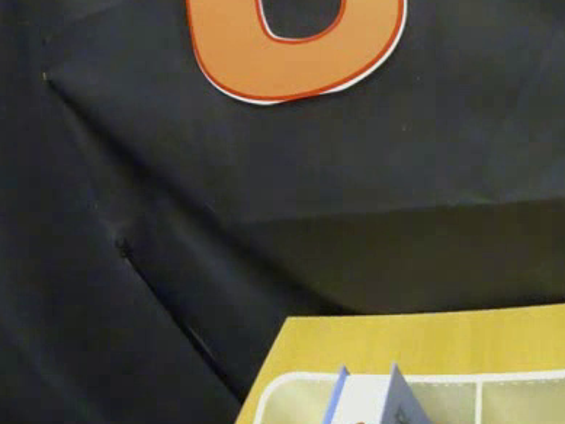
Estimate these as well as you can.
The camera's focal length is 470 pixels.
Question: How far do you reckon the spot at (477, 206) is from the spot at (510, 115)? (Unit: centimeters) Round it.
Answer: Close to 12 centimeters.

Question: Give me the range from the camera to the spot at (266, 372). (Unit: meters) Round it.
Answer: I'd estimate 0.57 meters.

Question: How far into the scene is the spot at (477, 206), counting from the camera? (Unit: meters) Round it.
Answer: It's 0.44 meters away.

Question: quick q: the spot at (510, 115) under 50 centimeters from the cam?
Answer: yep

